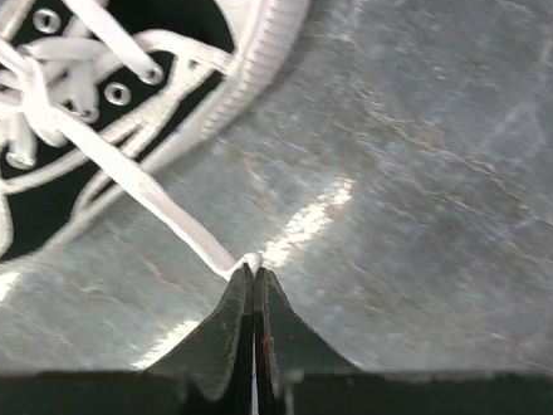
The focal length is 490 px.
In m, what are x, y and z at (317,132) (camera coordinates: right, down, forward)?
(0.019, -0.035, 0.230)

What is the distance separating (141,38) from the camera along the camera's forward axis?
7.16 inches

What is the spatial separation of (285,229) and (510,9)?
136 millimetres

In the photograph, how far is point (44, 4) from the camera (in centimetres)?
18.1

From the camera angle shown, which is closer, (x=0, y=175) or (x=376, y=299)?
(x=0, y=175)

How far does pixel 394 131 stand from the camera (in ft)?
0.73

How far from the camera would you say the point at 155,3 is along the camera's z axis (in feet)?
0.60

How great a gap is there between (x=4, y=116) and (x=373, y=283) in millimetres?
180

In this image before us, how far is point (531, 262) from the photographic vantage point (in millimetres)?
226

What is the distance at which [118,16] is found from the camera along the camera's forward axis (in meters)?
0.18

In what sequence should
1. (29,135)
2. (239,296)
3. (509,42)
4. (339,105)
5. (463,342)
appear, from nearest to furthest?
(239,296) < (29,135) < (509,42) < (339,105) < (463,342)

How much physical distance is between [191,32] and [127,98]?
0.118 ft

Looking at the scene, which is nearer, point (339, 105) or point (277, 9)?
point (277, 9)

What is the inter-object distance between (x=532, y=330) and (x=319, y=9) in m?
0.18

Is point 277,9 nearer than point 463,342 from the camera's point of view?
Yes

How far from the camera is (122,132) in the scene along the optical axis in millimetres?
195

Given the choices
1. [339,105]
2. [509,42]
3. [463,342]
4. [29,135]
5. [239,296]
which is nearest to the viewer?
[239,296]

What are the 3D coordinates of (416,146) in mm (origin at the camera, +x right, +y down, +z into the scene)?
(62, -27, 221)

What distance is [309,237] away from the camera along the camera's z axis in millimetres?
248

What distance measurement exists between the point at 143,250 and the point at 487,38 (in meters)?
0.20

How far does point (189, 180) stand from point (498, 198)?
148 mm

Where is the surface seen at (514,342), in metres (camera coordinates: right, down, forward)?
(0.116, 0.066, 0.241)

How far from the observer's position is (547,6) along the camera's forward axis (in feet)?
0.63
